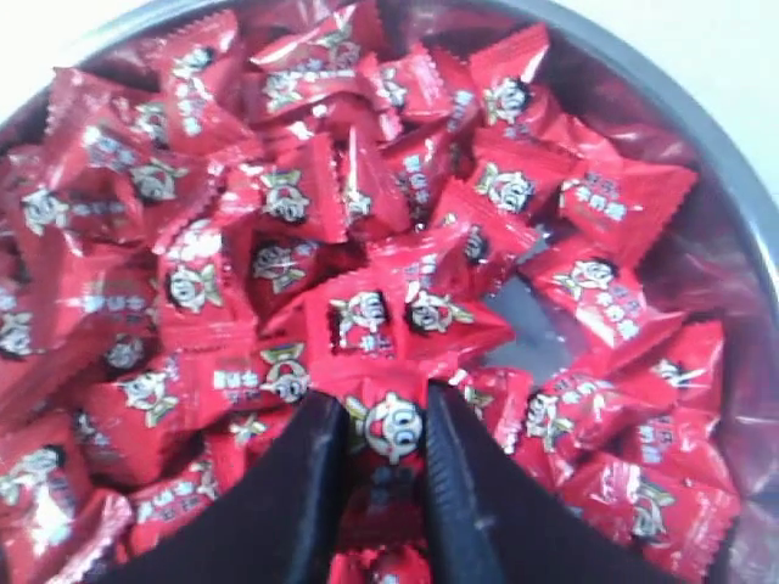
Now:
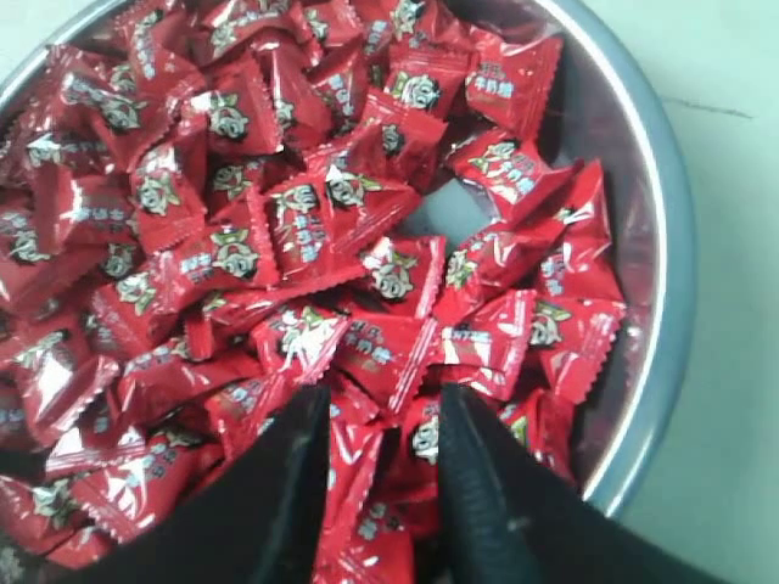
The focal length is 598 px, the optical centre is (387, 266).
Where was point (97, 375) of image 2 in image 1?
[105, 520]
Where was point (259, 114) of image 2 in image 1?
[323, 197]
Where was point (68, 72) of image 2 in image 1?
[90, 123]
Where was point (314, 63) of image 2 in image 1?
[389, 138]
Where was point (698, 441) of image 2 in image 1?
out of view
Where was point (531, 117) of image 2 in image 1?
[638, 245]
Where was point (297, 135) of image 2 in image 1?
[366, 227]
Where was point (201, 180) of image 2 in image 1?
[244, 269]
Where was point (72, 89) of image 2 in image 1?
[95, 147]
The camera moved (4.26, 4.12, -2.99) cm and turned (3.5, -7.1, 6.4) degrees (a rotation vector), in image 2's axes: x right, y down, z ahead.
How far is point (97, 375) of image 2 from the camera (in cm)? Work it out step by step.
Same point in image 1: (105, 520)
Lens distortion: small
Corrected for the turn = (105, 520) rotated by (-3.5, 7.1, -6.4) degrees = (215, 577)
Disparity in y = 577 - 375 = 202 px
Pixels from centre = 577 - 266 = 311 px
Depth = (focal length * move down - pixels from centre * move ahead) / disparity = (598 * 4.12 - 311 * (-2.99)) / 202 = (2463.76 - (-929.89)) / 202 = 3393.65 / 202 = 16.8 cm
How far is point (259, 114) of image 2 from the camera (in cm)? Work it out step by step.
Same point in image 1: (323, 197)
Lens distortion: small
Corrected for the turn = (323, 197) rotated by (-3.5, 7.1, -6.4) degrees = (392, 237)
Disparity in x = 392 - 259 = 133 px
Pixels from centre = 392 - 387 = 5 px
Depth = (focal length * move right - pixels from centre * move ahead) / disparity = (598 * 4.26 - 5 * (-2.99)) / 133 = (2547.48 - (-14.95)) / 133 = 2562.43 / 133 = 19.3 cm
